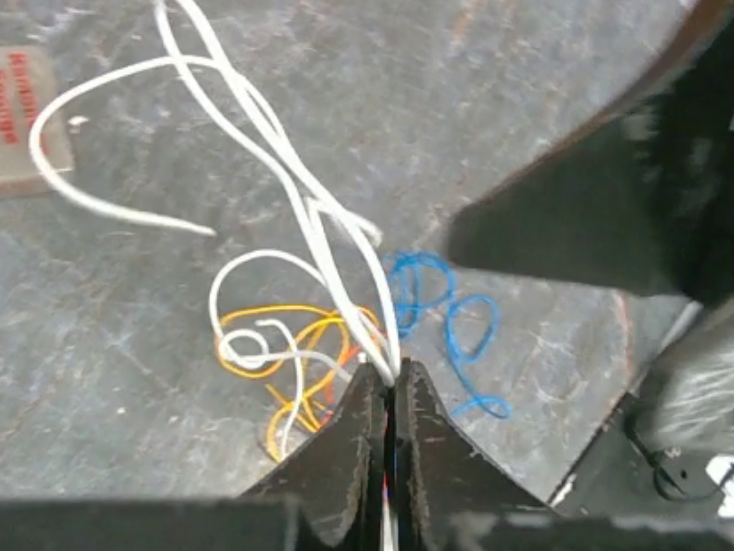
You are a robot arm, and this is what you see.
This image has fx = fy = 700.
what is distance of point 315,41 to the camera
(Unit: inches)
Answer: about 17.8 in
What's the length of the vector from point 359,287 to point 336,114? (Unit: inches)
Answer: about 4.4 in
If I'm looking through this camera, how far away is point 359,287? (Unit: inches)
Answer: about 16.6 in
Of point 336,114 and point 77,441, which one is farther from the camera?
Answer: point 336,114
What is the depth value of point 370,39? (Unit: inches)
Answer: about 18.5 in
Point 169,191 closer than 40 in to the lens? Reply YES or NO.
Answer: YES
